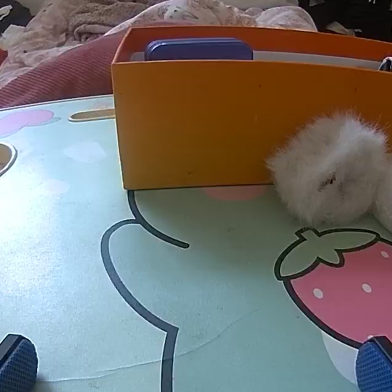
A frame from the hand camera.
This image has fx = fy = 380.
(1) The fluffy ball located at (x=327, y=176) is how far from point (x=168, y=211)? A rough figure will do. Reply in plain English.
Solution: That's roughly 76 millimetres.
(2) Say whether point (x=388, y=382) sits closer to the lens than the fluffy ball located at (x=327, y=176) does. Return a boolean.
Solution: True
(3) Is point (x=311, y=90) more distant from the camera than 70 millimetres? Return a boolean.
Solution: True
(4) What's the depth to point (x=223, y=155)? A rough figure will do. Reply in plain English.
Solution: Around 191 millimetres.
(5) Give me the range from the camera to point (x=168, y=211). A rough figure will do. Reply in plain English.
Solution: Somewhere near 184 millimetres.
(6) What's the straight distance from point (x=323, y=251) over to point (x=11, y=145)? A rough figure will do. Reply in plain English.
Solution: My estimate is 222 millimetres.
